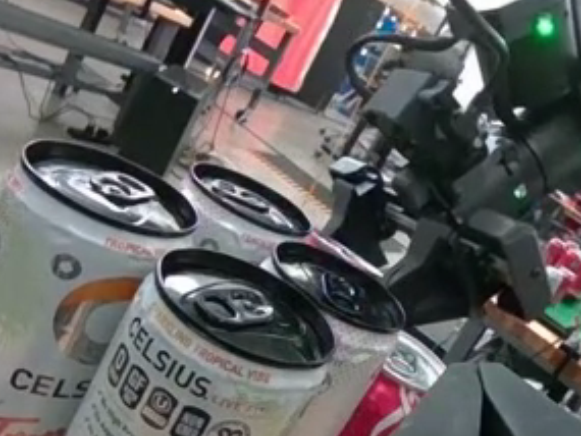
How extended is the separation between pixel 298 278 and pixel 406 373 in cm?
5.7

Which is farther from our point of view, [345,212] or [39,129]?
[39,129]

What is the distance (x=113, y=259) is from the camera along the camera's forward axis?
0.644 ft

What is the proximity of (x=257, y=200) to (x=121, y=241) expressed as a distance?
0.09m

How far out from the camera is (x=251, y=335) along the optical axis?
168 mm

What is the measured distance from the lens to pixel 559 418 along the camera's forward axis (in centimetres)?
7.5

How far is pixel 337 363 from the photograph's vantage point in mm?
209

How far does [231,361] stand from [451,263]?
0.21 metres

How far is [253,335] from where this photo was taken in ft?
0.55

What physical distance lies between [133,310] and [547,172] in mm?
278

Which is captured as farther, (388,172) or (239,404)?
(388,172)

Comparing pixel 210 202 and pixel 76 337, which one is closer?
pixel 76 337

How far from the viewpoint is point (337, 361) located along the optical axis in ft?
0.68

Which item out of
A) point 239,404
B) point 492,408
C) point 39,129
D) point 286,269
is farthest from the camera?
point 39,129

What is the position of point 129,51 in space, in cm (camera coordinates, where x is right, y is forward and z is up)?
(-80.2, 371.5, 84.6)

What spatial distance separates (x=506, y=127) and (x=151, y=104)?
10.960ft

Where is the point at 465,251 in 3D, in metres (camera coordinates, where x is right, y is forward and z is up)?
(0.091, 0.336, -0.017)

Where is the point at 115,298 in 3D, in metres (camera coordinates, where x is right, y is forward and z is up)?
(-0.049, 0.199, -0.023)

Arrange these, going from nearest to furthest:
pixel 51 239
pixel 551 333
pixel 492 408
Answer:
1. pixel 492 408
2. pixel 51 239
3. pixel 551 333

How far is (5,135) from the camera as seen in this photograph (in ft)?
10.88

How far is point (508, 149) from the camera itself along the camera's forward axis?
1.214 feet

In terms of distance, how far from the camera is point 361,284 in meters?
0.25

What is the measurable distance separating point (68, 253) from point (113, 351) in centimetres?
3.3
